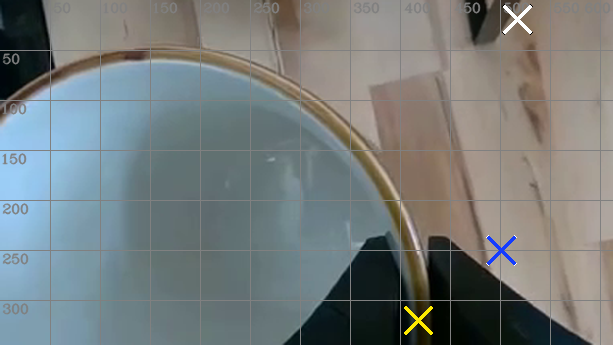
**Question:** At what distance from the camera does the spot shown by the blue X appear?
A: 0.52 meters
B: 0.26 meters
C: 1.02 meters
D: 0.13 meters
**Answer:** B

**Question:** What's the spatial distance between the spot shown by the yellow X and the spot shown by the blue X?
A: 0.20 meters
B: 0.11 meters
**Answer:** A

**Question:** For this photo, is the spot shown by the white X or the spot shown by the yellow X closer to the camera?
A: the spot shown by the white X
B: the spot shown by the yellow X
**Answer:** B

